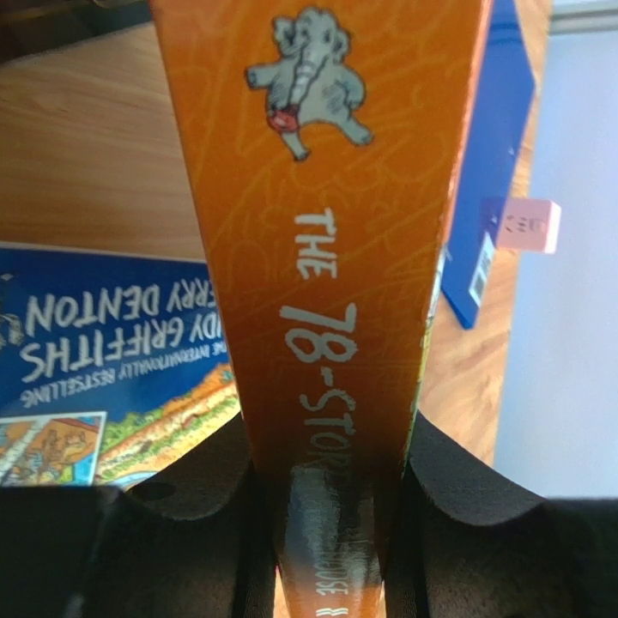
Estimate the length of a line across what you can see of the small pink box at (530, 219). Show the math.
Physical span ≈ 5.8 cm
Endpoints: (526, 250), (533, 199)
Apparent span = √((533 - 526)² + (250 - 199)²) = 51 px
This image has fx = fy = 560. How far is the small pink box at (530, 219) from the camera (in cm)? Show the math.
Distance = focal length × physical span / apparent span = 560 × 5.8 / 51 = 63.7 cm
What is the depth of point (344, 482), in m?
0.09
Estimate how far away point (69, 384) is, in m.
0.16
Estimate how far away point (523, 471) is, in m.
0.87
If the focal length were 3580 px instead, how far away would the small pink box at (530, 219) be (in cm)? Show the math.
Distance = focal length × physical span / apparent span = 3580 × 5.8 / 51 = 407.1 cm
